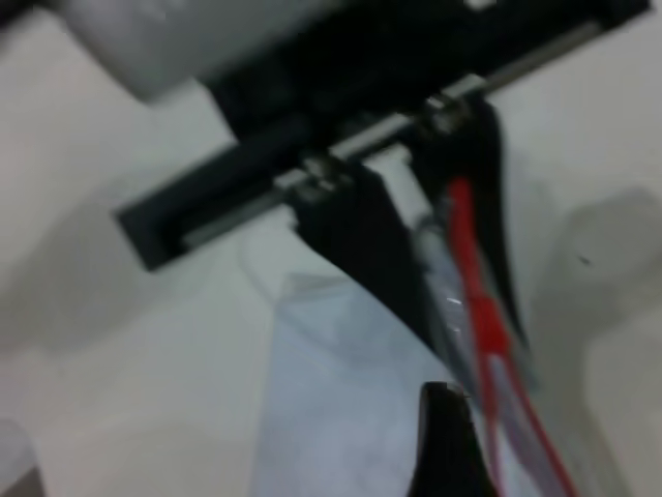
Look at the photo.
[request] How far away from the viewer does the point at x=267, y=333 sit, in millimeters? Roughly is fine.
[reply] 333 millimeters
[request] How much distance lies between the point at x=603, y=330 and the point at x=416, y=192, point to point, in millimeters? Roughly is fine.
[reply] 112 millimeters
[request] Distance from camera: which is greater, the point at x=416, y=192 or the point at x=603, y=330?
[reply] The point at x=416, y=192
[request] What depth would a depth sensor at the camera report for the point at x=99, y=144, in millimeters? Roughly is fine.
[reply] 459 millimeters
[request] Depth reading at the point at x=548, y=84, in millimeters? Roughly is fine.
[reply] 312 millimeters
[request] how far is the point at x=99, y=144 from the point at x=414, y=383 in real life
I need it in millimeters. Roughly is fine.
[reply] 301 millimeters
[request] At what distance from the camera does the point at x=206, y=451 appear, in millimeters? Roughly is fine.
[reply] 324 millimeters
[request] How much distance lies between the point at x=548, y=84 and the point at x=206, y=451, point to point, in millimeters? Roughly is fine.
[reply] 252 millimeters
